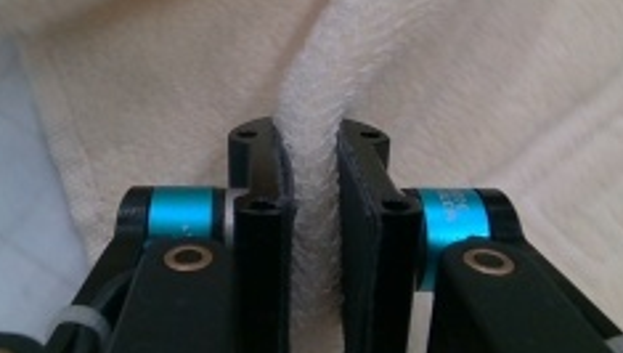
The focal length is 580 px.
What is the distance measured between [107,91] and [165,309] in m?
0.053

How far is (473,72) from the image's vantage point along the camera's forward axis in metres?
0.125

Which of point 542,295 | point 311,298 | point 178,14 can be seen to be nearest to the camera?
point 542,295

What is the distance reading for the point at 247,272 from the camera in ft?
0.259

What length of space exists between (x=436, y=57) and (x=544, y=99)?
2.5 cm

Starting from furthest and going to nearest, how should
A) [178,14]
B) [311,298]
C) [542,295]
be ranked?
[178,14], [311,298], [542,295]

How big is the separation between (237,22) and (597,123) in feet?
0.254

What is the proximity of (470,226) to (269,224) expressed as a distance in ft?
0.092

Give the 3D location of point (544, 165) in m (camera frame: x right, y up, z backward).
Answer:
(0.044, 0.002, -0.117)

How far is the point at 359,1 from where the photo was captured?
11.1 centimetres

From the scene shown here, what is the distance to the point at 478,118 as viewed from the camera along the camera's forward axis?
120 millimetres

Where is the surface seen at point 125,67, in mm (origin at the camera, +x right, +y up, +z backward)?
(-35, 20, -104)

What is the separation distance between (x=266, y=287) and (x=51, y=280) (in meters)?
0.048

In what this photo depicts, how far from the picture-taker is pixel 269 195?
8.1 cm

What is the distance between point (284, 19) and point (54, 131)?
0.053 meters

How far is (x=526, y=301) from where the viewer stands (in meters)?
0.068

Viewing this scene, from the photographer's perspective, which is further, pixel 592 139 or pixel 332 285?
pixel 592 139

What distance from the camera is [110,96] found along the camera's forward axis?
0.100 meters

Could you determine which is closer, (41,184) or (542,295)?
(542,295)

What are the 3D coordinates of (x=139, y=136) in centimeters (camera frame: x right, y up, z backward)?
(-3.0, 0.7, -9.8)

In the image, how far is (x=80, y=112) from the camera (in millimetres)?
102

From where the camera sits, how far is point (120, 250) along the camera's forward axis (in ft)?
0.252
